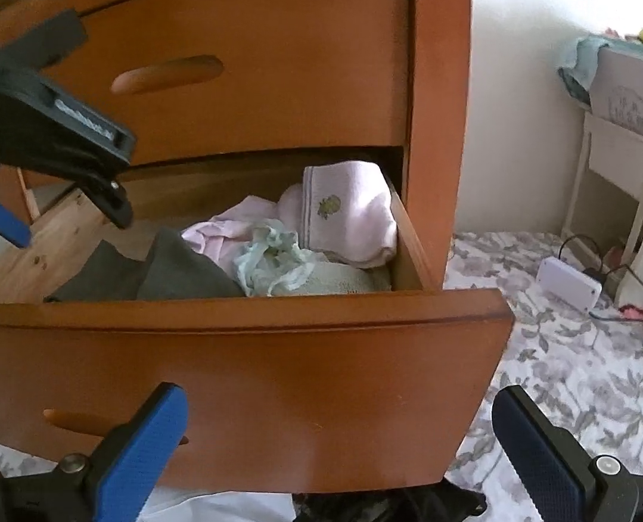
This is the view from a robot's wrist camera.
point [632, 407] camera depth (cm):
32
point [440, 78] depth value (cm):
25
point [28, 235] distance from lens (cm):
21
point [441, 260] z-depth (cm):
34
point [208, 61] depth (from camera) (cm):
25
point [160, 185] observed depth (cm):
41
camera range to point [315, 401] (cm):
14
